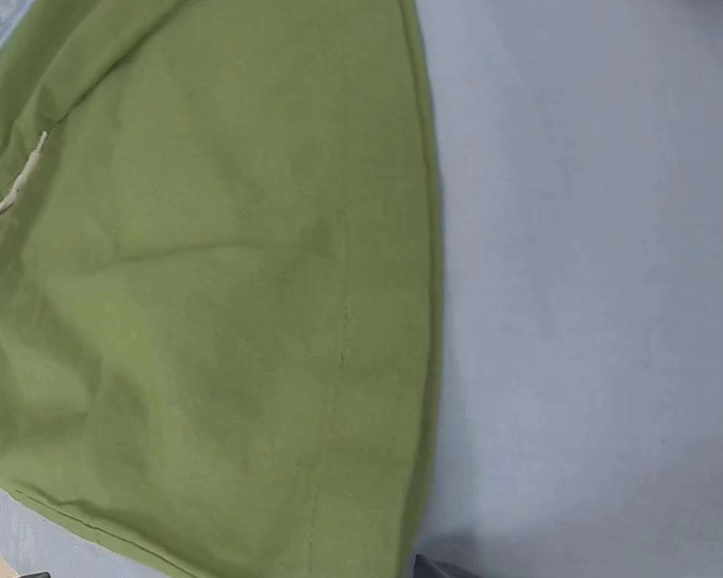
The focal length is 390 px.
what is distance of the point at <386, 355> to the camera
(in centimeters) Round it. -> 9
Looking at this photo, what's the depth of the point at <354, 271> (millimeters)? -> 101
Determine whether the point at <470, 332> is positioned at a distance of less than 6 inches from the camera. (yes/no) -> Yes
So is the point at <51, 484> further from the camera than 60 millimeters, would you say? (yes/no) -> Yes
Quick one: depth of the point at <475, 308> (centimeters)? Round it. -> 9
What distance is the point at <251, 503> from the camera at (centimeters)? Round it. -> 9
